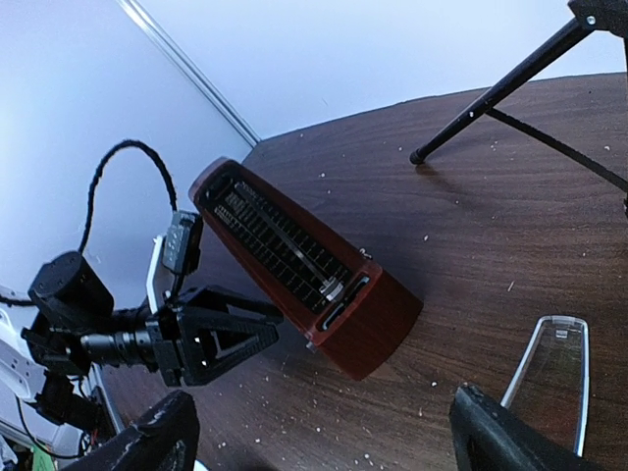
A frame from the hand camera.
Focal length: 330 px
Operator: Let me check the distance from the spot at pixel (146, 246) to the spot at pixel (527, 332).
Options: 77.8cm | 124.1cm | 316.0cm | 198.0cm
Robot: 77.8cm
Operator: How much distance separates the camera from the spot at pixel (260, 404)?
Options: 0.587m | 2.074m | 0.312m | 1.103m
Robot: 0.312m
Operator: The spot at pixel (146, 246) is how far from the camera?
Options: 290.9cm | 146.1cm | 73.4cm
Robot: 73.4cm
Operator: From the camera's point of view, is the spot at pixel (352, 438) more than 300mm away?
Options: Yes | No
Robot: No
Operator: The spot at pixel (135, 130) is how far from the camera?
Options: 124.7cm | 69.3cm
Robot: 69.3cm
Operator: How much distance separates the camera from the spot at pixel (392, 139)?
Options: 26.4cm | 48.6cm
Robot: 48.6cm
